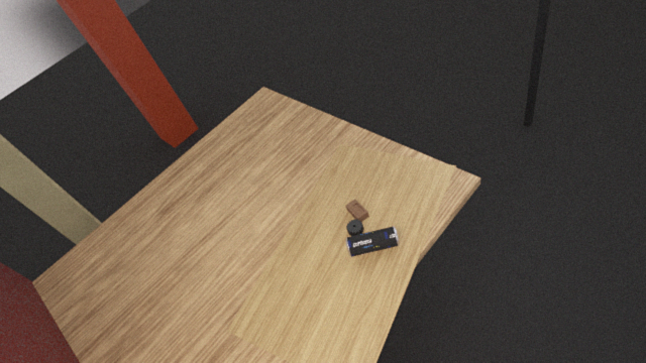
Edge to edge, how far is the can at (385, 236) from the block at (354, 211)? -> approximately 59 mm
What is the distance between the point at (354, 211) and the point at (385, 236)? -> approximately 141 mm
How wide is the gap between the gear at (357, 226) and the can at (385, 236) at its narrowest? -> approximately 15 mm
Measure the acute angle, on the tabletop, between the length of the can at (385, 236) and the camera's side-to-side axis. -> approximately 7 degrees
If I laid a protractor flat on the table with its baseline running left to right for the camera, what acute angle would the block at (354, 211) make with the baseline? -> approximately 58 degrees
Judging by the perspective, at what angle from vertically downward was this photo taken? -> approximately 43 degrees
